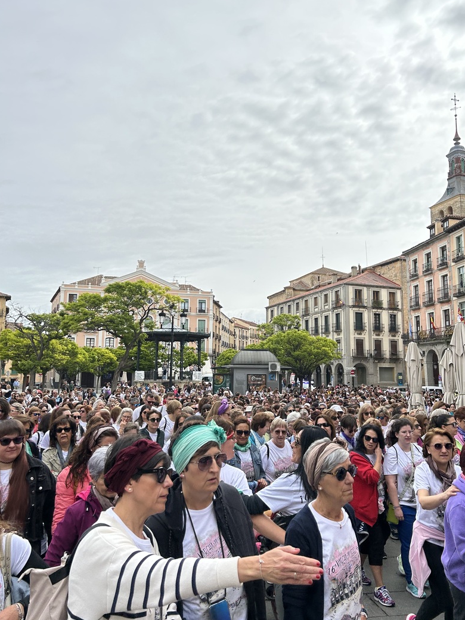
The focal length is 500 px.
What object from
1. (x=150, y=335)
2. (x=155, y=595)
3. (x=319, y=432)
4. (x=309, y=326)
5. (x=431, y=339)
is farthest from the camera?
(x=309, y=326)

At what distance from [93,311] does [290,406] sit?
32.2 m

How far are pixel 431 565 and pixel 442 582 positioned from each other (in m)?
0.13

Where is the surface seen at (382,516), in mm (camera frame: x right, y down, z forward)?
(1610, 2213, 5356)

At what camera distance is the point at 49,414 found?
7.03 m

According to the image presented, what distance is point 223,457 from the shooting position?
2.86 m

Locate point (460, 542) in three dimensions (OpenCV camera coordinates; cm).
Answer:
(140, 142, 304)

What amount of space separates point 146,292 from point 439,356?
25.4 m

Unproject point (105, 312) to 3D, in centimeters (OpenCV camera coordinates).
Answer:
(-1092, 21, 4327)

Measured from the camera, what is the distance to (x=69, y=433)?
5727mm

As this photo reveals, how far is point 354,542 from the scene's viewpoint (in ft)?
8.79

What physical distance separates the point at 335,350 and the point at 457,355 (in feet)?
150

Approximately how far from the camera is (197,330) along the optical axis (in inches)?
2960

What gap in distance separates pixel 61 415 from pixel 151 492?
14.3 feet

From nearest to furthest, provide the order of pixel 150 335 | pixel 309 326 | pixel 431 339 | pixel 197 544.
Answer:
pixel 197 544
pixel 150 335
pixel 431 339
pixel 309 326

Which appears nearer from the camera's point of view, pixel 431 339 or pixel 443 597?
pixel 443 597

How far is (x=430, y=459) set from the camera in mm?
4173

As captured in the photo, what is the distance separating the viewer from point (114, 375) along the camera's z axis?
42.9m

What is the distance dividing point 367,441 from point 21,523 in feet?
10.6

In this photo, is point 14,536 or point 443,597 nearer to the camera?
point 14,536

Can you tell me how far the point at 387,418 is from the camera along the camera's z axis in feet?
30.1

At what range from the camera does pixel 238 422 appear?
5734 mm

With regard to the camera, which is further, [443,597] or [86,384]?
[86,384]
